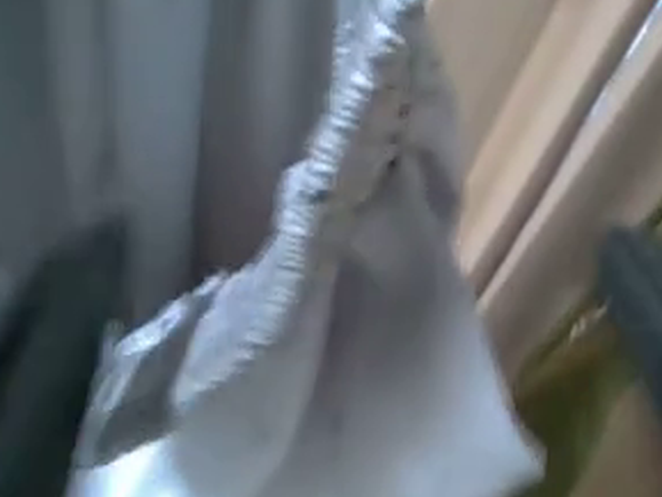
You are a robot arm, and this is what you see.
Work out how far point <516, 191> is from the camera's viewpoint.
About 0.778 m.
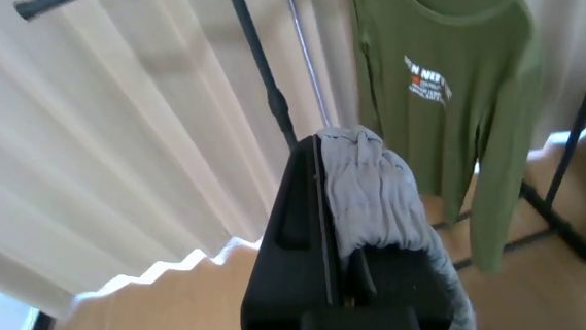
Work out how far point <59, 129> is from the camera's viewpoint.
About 0.805 m.
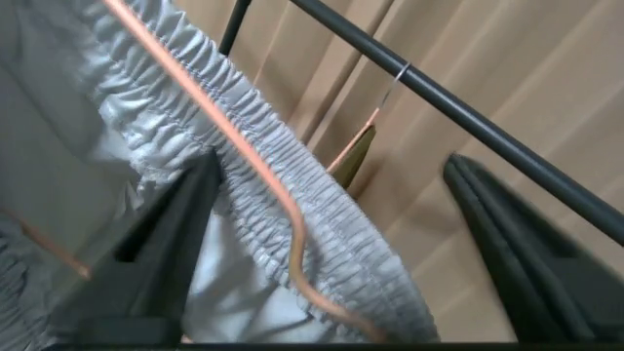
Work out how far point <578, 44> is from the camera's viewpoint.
About 0.390 m.
